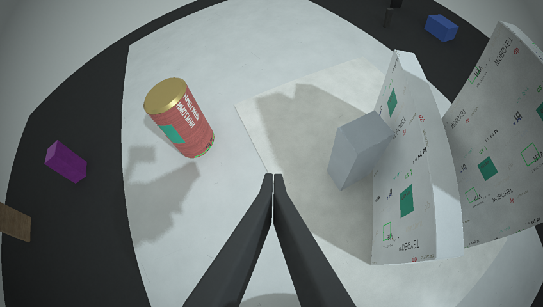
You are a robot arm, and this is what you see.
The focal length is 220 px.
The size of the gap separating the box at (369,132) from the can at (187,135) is 0.183 metres.
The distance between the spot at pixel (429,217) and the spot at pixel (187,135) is 0.291 metres.
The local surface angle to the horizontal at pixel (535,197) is 90 degrees.
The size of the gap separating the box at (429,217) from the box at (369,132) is 0.006 metres.
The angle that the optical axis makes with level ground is 60 degrees.
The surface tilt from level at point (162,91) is 0 degrees.
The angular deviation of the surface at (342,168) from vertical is 0 degrees.
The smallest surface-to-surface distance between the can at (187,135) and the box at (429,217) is 0.250 metres.
